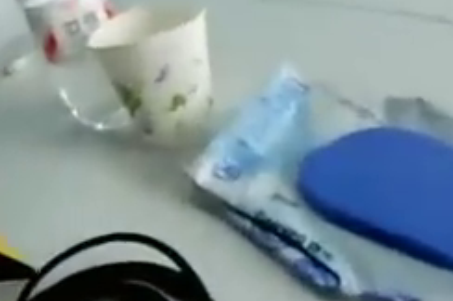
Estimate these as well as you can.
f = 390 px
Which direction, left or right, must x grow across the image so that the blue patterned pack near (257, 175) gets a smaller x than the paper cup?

left

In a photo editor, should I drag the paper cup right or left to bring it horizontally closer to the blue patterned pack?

right

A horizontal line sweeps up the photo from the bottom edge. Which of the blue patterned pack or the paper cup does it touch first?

the blue patterned pack

